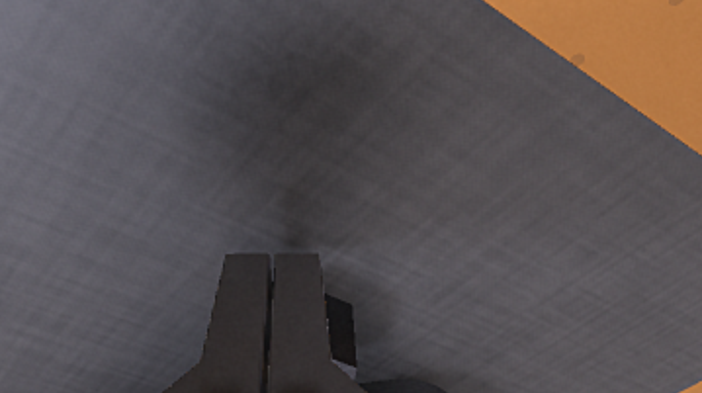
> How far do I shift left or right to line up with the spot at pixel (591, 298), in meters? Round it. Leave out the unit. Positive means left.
-0.07
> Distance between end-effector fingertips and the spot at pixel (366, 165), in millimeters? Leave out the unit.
30
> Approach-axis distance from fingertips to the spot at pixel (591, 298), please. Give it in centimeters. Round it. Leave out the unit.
2
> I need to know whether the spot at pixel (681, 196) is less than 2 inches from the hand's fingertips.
No.
